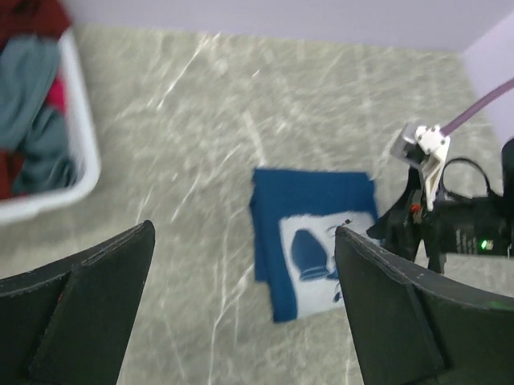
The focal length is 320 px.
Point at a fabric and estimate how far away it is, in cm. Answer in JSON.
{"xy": [33, 127], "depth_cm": 34.8}
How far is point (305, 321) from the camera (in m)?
0.453
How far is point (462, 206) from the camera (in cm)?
30.0
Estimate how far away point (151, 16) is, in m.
0.511
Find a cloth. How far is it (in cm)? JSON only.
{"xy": [299, 208], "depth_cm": 49.5}
